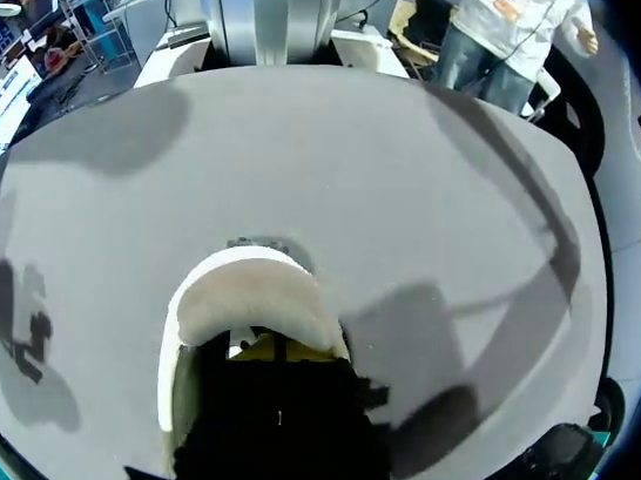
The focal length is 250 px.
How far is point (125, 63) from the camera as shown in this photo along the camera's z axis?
1157 millimetres

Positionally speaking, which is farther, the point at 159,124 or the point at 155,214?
the point at 159,124

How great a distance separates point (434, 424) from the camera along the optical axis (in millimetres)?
160

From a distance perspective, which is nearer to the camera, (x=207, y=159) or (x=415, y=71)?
(x=207, y=159)

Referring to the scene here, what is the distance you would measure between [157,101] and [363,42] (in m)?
0.750

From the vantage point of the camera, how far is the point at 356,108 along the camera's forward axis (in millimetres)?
236

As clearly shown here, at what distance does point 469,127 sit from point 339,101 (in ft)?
0.595

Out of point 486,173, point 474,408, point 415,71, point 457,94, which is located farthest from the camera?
point 415,71

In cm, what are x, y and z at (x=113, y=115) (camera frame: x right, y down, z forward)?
(-24.4, -15.6, 19.3)

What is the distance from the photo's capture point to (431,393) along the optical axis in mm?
168

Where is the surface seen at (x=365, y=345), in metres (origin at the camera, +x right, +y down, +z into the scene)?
(0.035, 0.078, 0.172)

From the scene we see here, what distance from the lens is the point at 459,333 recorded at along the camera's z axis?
0.187m

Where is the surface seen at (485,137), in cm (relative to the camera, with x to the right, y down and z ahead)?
(23.2, -14.0, 26.7)

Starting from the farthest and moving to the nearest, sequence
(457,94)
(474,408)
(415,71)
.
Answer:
1. (415,71)
2. (457,94)
3. (474,408)

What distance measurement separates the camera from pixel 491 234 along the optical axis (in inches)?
8.74

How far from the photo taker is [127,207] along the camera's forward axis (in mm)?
170

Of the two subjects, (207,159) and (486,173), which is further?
(486,173)

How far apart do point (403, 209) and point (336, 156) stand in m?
0.075

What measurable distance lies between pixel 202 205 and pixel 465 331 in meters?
0.253

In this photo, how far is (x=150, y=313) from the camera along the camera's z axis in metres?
0.151

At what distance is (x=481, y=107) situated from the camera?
11.46 inches

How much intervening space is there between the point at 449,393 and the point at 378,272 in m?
0.134

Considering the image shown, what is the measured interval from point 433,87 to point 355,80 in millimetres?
126
